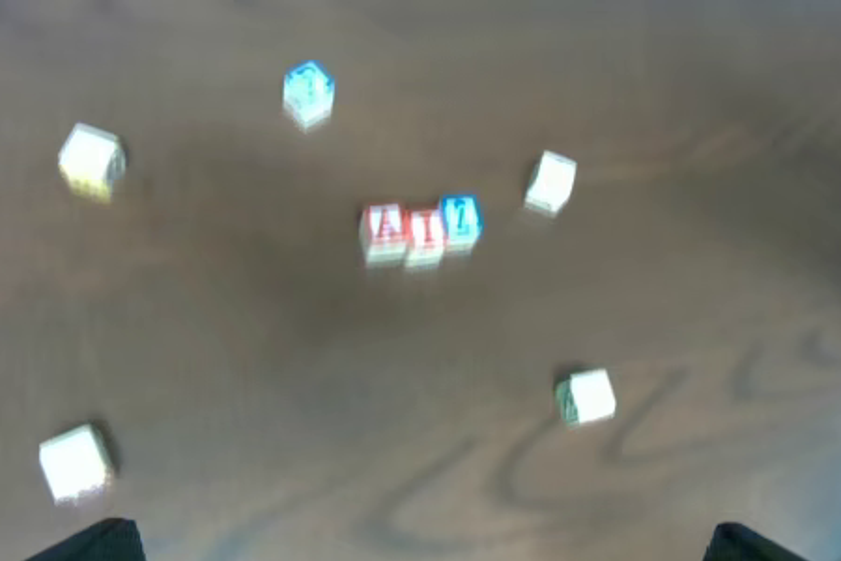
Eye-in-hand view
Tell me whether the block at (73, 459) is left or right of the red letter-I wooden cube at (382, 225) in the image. left
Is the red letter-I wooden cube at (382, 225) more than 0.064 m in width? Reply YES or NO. NO
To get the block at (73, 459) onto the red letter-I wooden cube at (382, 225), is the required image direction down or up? up
